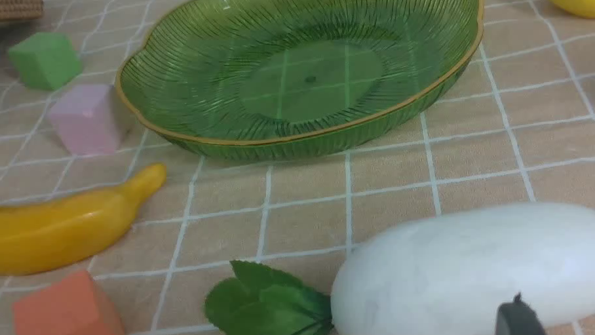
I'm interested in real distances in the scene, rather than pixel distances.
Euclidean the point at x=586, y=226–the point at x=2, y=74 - 52.5 centimetres
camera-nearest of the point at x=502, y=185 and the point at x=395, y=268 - the point at x=395, y=268
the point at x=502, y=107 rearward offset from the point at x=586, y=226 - 13.6 centimetres
